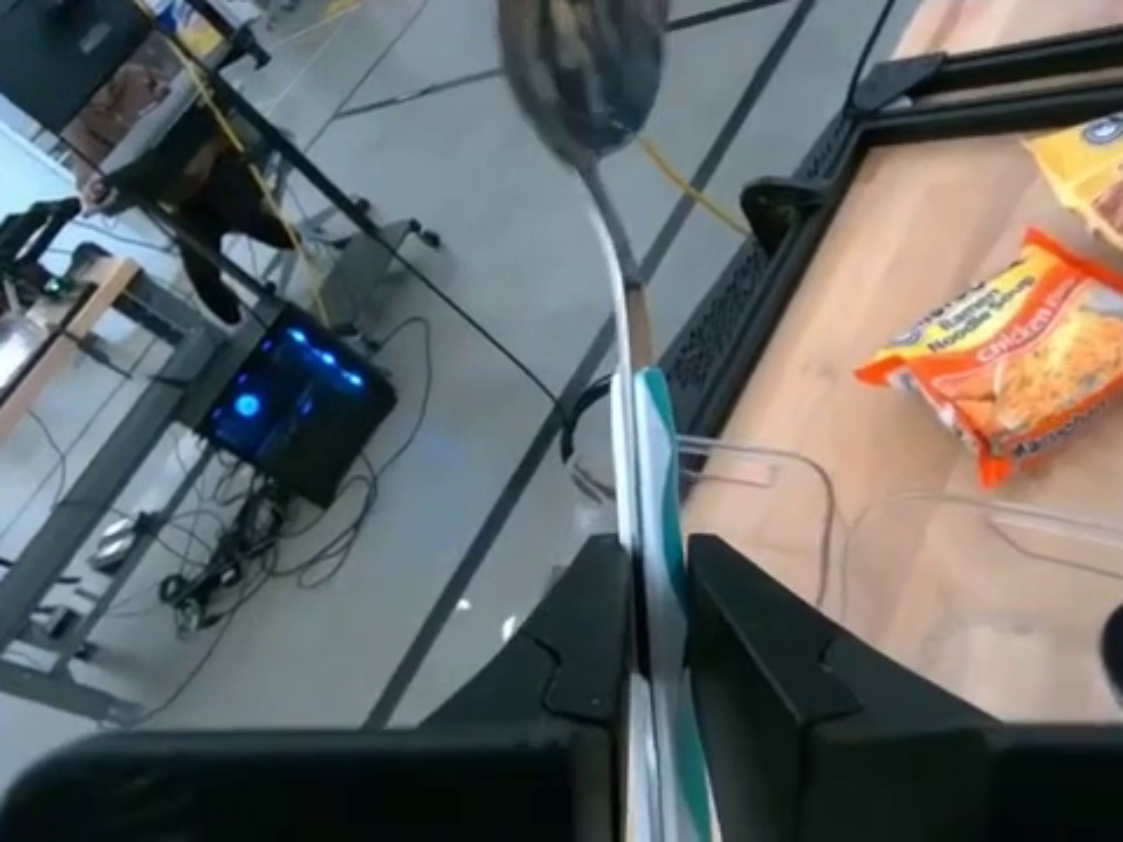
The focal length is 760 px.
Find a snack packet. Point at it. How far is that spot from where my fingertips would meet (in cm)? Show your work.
Where the fingertips would meet: pixel (647, 561), depth ~ 11.0 cm
Snack packet: pixel (1021, 354), depth ~ 39.5 cm
Forward = object depth - fingertip depth = 39.5 - 11.0 = 28.5 cm
Right of the fingertips ~ 22.3 cm
Down from the fingertips ~ -5.8 cm
Straight-line distance = sqrt(forward**2 + right**2 + down**2) = sqrt(28.5**2 + 22.3**2 + (-5.8)**2) = 36.6 cm
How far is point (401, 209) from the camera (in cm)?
337.5
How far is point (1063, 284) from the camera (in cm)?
40.7
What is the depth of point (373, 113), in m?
4.353
